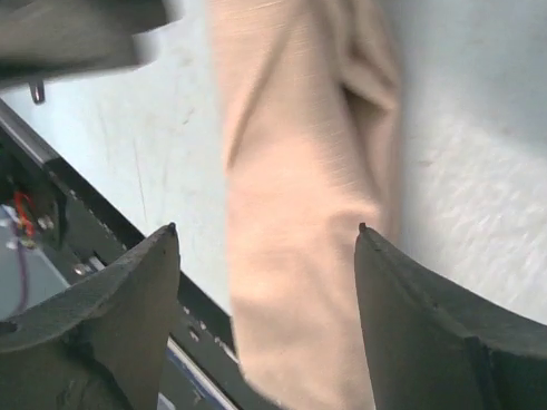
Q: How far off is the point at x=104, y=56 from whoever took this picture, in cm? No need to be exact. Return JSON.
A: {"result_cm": 15}
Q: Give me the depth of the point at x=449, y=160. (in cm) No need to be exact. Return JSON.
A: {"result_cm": 19}
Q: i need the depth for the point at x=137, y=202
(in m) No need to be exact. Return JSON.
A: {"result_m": 0.35}
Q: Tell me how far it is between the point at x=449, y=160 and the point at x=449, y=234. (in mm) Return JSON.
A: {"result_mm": 31}
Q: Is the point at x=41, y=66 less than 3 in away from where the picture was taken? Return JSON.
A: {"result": false}
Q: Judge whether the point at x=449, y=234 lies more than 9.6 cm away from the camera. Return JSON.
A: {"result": true}
